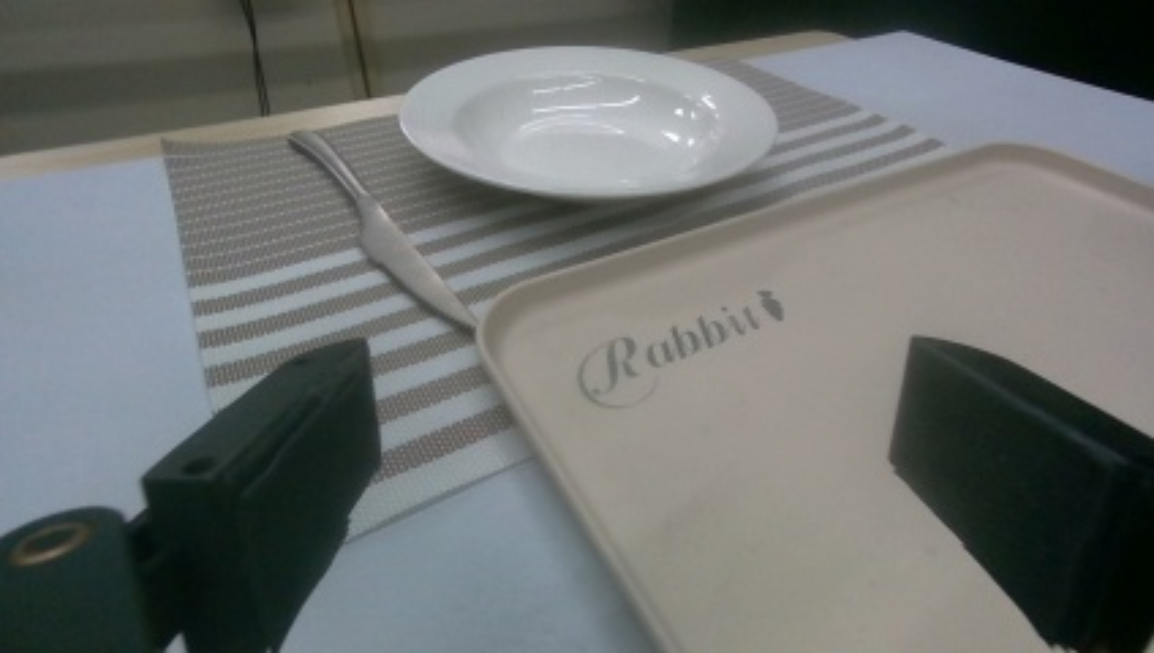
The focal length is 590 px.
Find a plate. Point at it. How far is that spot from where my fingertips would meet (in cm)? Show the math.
Where the fingertips would meet: pixel (630, 360), depth ≈ 11.2 cm
Plate: pixel (575, 123), depth ≈ 38.3 cm
Ahead = object depth - fingertip depth = 38.3 - 11.2 = 27.1 cm
Right of the fingertips ≈ -1.0 cm
Down from the fingertips ≈ -13.8 cm
Total distance = √(ahead² + right² + down²) = √(27.1² + (-1.0)² + (-13.8)²) = 30.4 cm
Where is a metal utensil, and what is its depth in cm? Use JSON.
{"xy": [387, 246], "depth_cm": 27.6}
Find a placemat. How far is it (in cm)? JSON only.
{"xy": [289, 292], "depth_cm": 25.0}
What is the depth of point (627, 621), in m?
0.154
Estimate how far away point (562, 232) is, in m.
0.295
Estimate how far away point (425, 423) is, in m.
0.201
